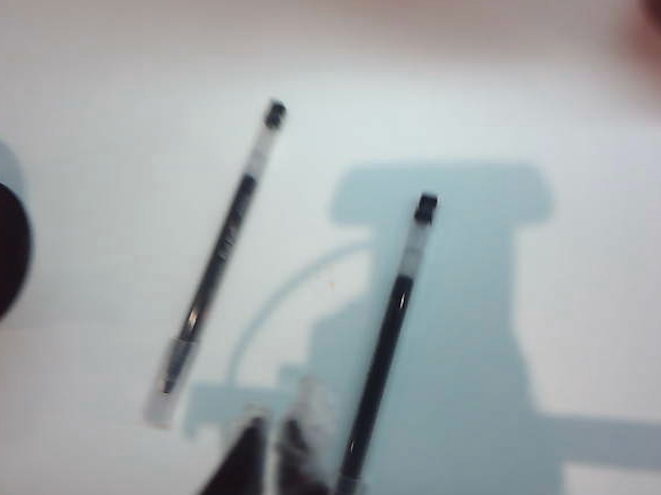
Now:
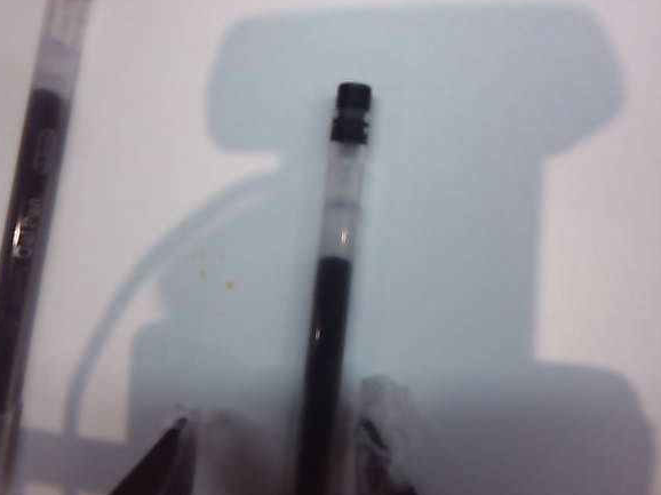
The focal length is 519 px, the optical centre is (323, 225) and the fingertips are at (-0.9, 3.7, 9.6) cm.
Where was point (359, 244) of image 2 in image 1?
[419, 272]
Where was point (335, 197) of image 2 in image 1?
[411, 247]
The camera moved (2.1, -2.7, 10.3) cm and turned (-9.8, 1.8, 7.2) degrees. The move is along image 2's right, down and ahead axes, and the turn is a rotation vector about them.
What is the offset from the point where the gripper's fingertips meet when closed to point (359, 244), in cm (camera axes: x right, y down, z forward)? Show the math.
In image 1: (419, 272)
Lens distortion: small
Without the rotation = (419, 272) rotated by (9.8, -1.8, -7.2) degrees = (402, 172)
Parallax in y = 172 - 244 = -72 px
Pixels from centre = 172 - 225 = -53 px
Depth = (focal length · move down - pixels from centre · move ahead) / parallax = (519 · (-2.7) - (-53) · 10.3) / (-72) = (-1401.3 - (-545.9)) / (-72) = -855.4 / (-72) = 11.9 cm
Right of the camera = (x - centre x) · depth / focal length = (359 - 323) · 11.9 / 519 = 0.8 cm
Down from the camera = (y - centre y) · depth / focal length = (244 - 225) · 11.9 / 519 = 0.4 cm
From the fingertips = (right, down, depth) - fingertips = (0.8, 0.4, 11.9) - (-0.9, 3.7, 9.6) = (1.7, -3.3, 2.3) cm
Between the fingers? no
